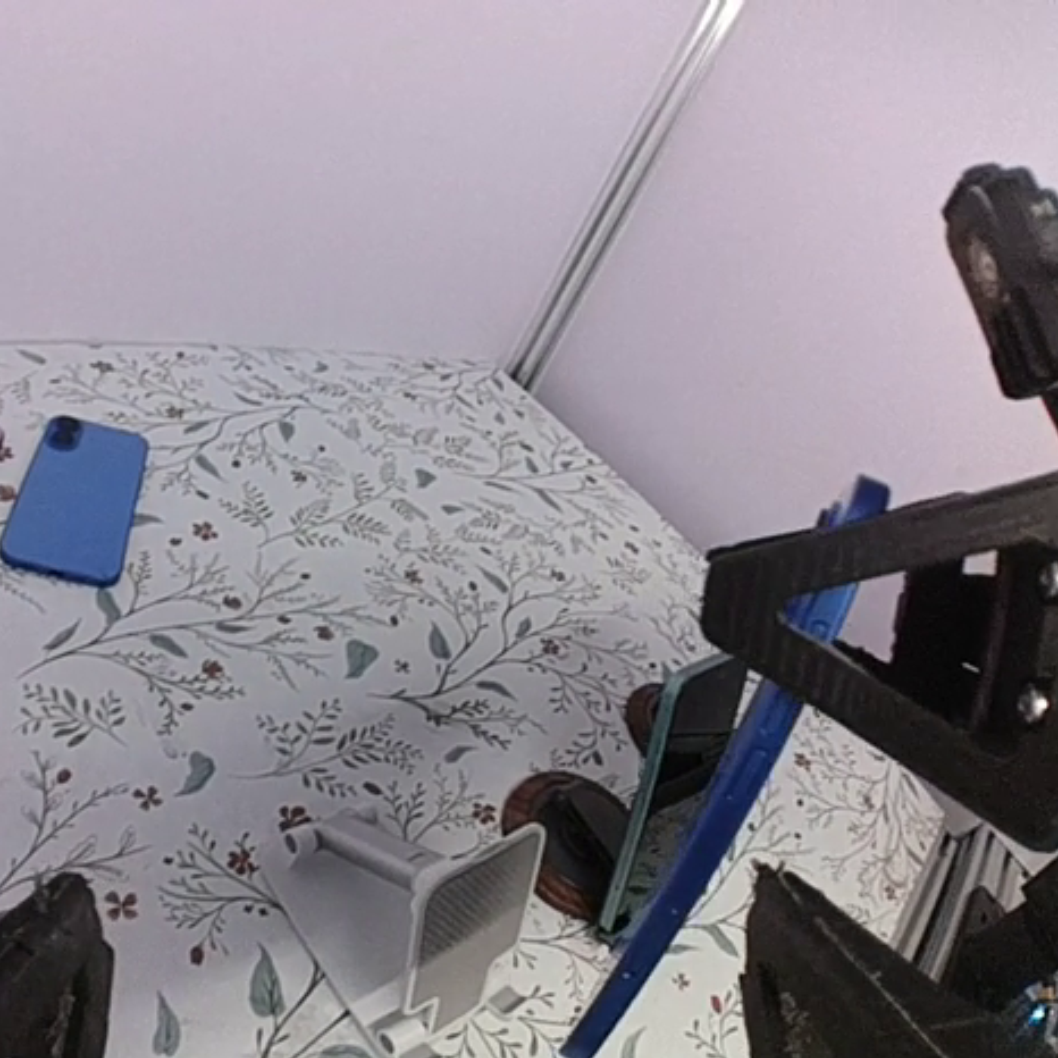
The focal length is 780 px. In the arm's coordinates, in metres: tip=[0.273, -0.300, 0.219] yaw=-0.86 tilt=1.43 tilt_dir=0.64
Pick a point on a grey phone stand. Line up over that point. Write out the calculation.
Grey phone stand: pixel (430, 920)
Going straight down, the gripper lands: below the image
Error right in the image ≈ 0.063 m
Error up in the image ≈ 0.073 m
Image right, in the arm's axes = (cos(yaw), sin(yaw)) = (cos(-0.86), sin(-0.86)) = (0.652, -0.758)
Image up, in the arm's axes = (-sin(yaw), cos(yaw)) = (0.758, 0.652)
Move = error right · image right + error up · image up = 0.063 · (0.652, -0.758) + 0.073 · (0.758, 0.652) = (0.096, 0.000) m
New position = tip + move = (0.273, -0.300) + (0.096, 0.000) = (0.369, -0.300) m
Length of the move = √(0.096² + 0.000²) = 0.096 m
Lined up before moving (within 0.02 m)? 0.096 ≥ 0.02, so no
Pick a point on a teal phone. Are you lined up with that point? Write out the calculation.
Teal phone: pixel (679, 761)
Going straight down, the gripper lands: below the image
Error right in the image ≈ 0.178 m
Error up in the image ≈ 0.162 m
Image right, in the arm's axes = (cos(yaw), sin(yaw)) = (cos(-0.86), sin(-0.86)) = (0.652, -0.758)
Image up, in the arm's axes = (-sin(yaw), cos(yaw)) = (0.758, 0.652)
Move = error right · image right + error up · image up = 0.178 · (0.652, -0.758) + 0.162 · (0.758, 0.652) = (0.239, -0.029) m
New position = tip + move = (0.273, -0.300) + (0.239, -0.029) = (0.512, -0.329) m
Length of the move = √(0.239² + (-0.029)²) = 0.241 m
Lined up (within 0.02 m)? 0.241 ≥ 0.02, so no
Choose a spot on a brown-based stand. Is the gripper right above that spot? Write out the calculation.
Brown-based stand: pixel (568, 818)
Going straight down, the gripper lands: below the image
Error right in the image ≈ 0.175 m
Error up in the image ≈ 0.185 m
Image right, in the arm's axes = (cos(yaw), sin(yaw)) = (cos(-0.86), sin(-0.86)) = (0.652, -0.758)
Image up, in the arm's axes = (-sin(yaw), cos(yaw)) = (0.758, 0.652)
Move = error right · image right + error up · image up = 0.175 · (0.652, -0.758) + 0.185 · (0.758, 0.652) = (0.254, -0.012) m
New position = tip + move = (0.273, -0.300) + (0.254, -0.012) = (0.527, -0.312) m
Length of the move = √(0.254² + (-0.012)²) = 0.254 m
Lined up (within 0.02 m)? 0.254 ≥ 0.02, so no
